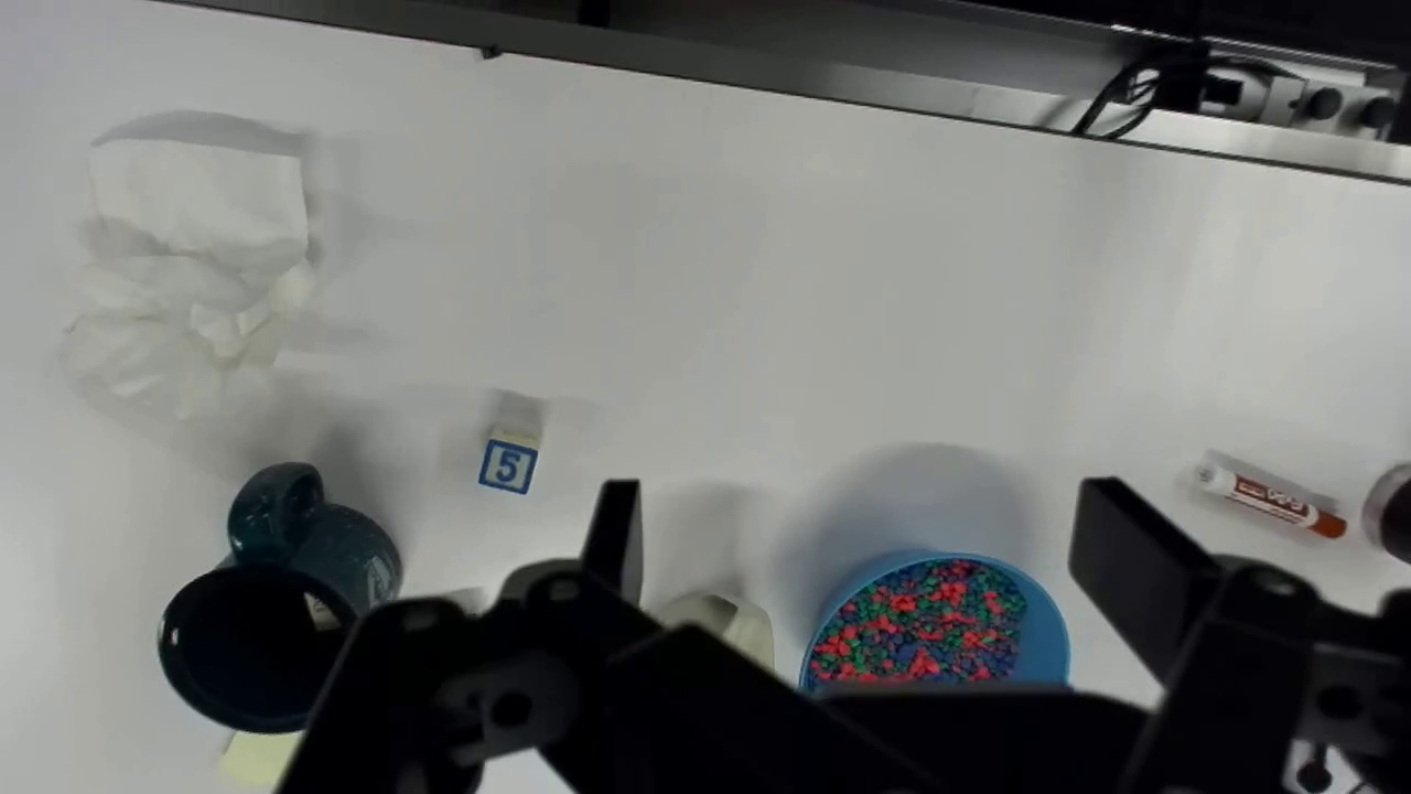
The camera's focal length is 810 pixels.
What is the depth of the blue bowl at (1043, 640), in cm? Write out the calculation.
Physical size ≈ 15.6 cm
Opposite edges: (818, 621), (1061, 615)
Apparent size = √((1061 - 818)² + (621 - 615)²) = 243 px
Depth = focal length · physical size / apparent size = 810 · 15.6 / 243 = 52.0 cm
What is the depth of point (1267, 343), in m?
0.534
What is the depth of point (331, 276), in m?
0.463
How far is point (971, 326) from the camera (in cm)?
51.0
